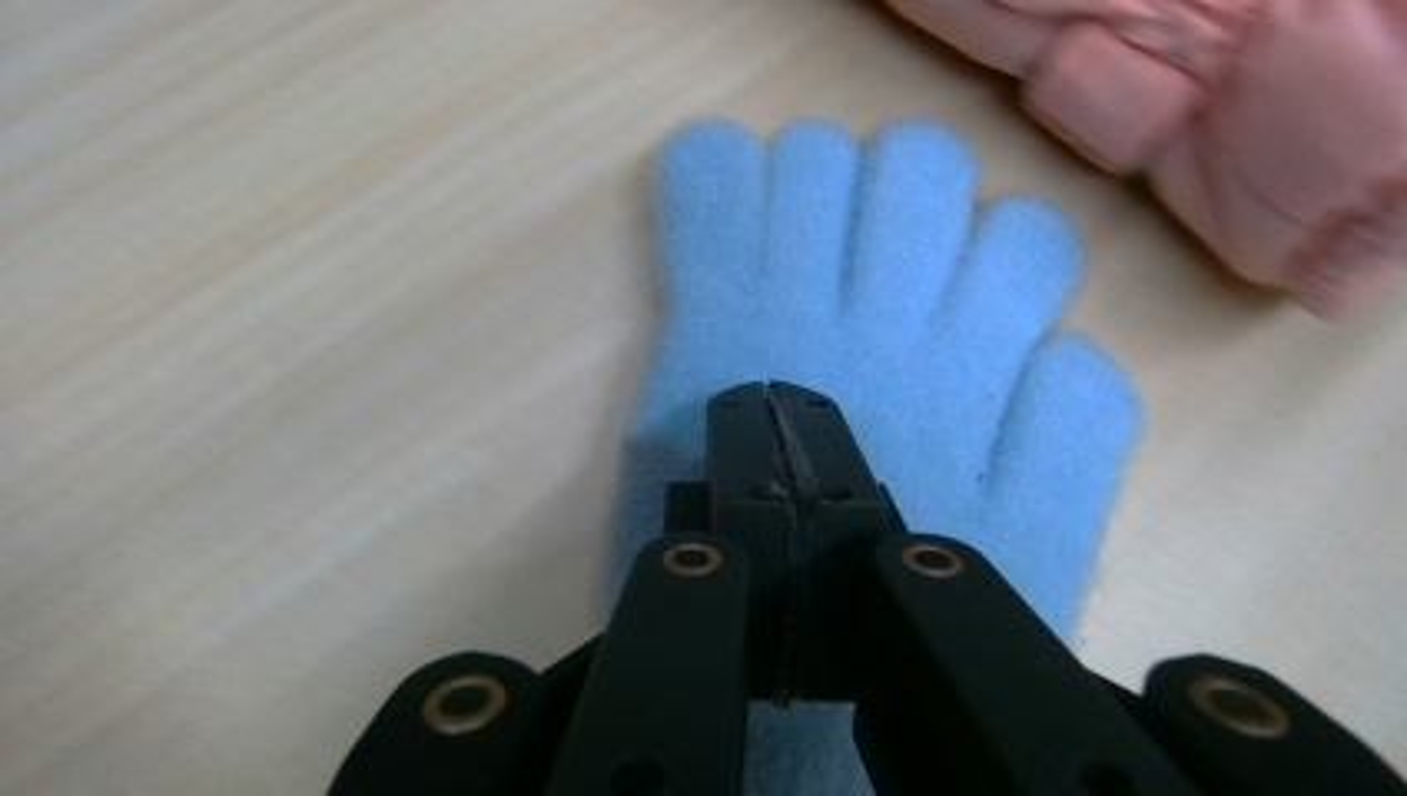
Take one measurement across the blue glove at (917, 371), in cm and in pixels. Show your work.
Real size: about 8.2 cm
Edges: (663, 345), (1131, 393)
Size in the image = sqrt((1131 - 663)^2 + (393 - 345)^2) = 470 px
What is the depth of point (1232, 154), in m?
0.104
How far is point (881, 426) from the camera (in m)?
0.101
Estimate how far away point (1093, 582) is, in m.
0.115
